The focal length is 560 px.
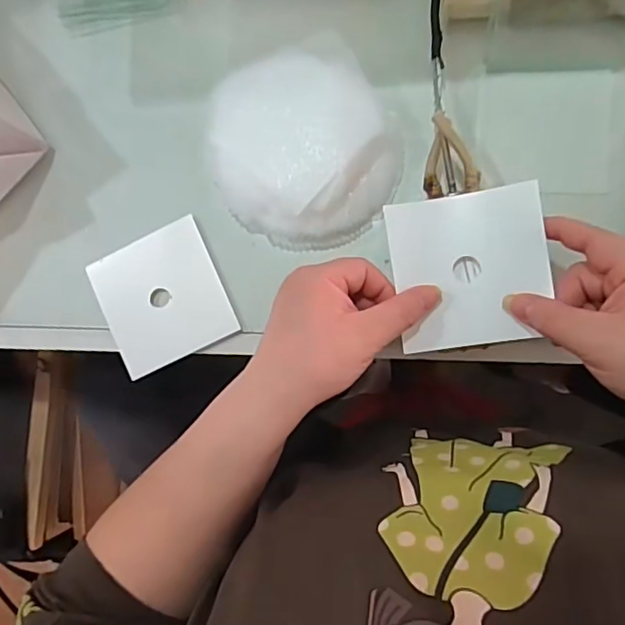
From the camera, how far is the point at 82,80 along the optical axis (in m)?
0.460

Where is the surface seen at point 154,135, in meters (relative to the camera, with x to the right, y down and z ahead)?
(-0.128, -0.144, 0.453)

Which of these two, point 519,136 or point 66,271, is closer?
point 519,136

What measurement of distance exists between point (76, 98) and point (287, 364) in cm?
30.9

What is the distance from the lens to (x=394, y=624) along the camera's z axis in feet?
0.771

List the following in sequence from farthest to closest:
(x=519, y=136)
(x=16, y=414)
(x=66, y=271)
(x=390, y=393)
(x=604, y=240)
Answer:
(x=390, y=393) → (x=16, y=414) → (x=66, y=271) → (x=519, y=136) → (x=604, y=240)

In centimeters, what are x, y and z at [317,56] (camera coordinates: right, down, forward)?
(0.3, -18.0, 39.0)

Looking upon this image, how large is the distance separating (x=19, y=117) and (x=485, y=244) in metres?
0.367

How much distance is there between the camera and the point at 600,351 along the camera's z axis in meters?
0.301

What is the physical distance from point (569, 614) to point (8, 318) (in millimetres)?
434

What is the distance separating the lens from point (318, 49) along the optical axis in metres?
0.390

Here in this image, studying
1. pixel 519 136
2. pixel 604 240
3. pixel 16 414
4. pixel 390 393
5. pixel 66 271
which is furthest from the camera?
pixel 390 393

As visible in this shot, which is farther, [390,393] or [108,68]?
[390,393]

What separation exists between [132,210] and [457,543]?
1.122 ft

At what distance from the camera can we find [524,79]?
0.405m

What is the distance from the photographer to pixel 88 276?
0.441 metres

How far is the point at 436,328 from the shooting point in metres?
0.358

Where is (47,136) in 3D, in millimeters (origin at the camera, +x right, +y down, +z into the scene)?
(-218, -145, 458)

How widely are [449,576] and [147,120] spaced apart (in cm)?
39.4

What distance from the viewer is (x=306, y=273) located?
0.336 metres

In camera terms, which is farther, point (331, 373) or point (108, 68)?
point (108, 68)

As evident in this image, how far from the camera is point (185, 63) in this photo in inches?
17.63

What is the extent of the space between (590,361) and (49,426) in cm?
60.4
